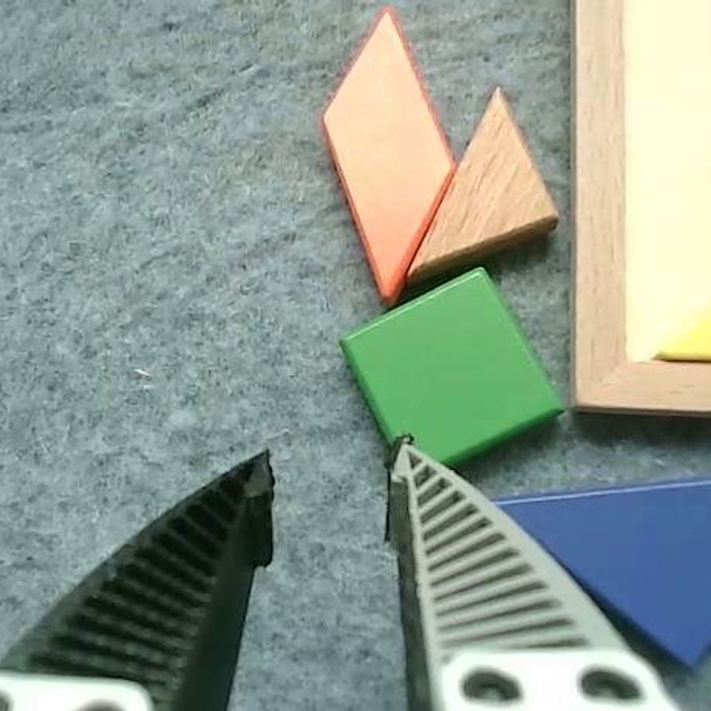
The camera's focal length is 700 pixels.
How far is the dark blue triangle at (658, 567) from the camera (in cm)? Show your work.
True size ~ 3.0 cm
Edge pixels: (651, 483), (666, 651)
Size in the image = sqrt((666 - 651)**2 + (651 - 483)**2) = 169 px
Distance from the camera = focal length * true size / size in the image = 700 * 3.0 / 169 = 12.4 cm
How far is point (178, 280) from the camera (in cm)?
17.5
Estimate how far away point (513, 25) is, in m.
0.170
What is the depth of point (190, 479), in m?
0.163
